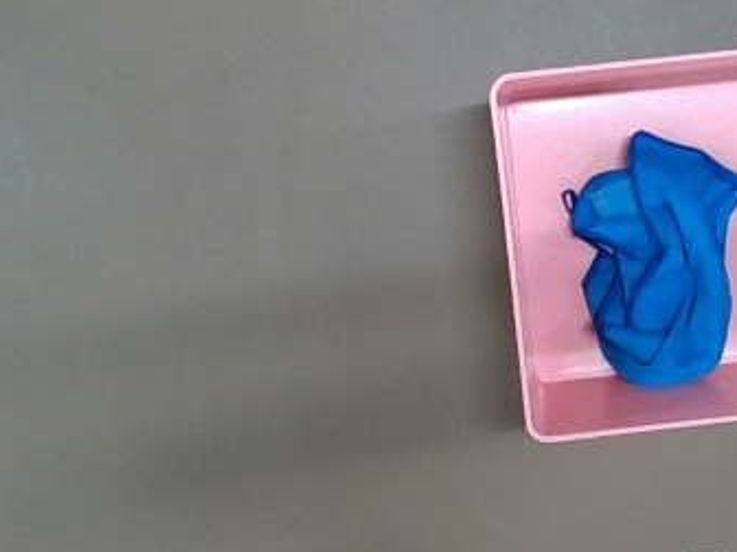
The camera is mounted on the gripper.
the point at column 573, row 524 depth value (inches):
26.2
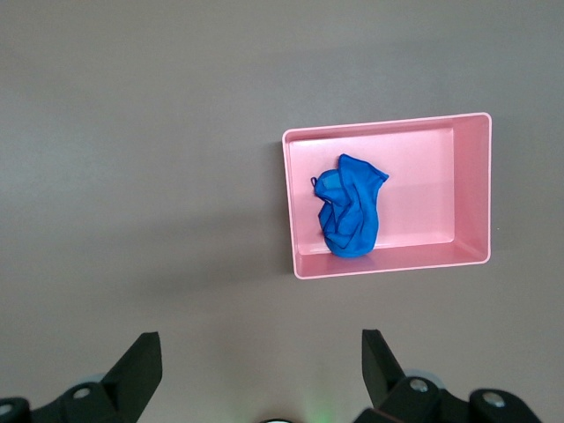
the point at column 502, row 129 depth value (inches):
24.0
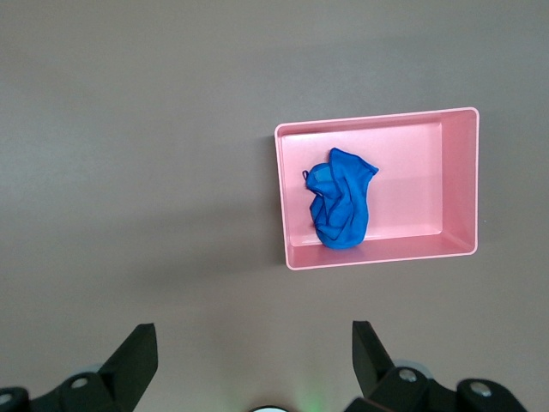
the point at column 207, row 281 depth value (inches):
26.4
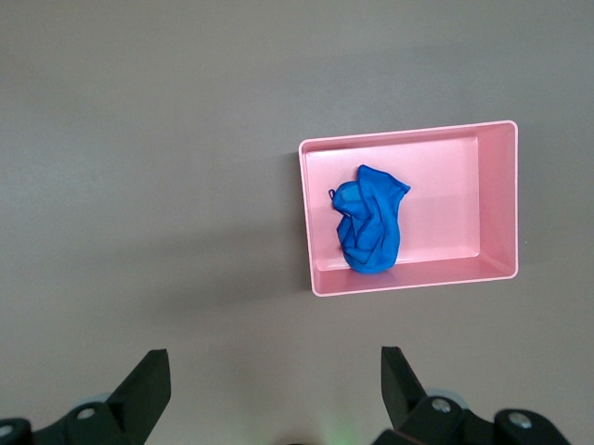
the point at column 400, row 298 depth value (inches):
26.2
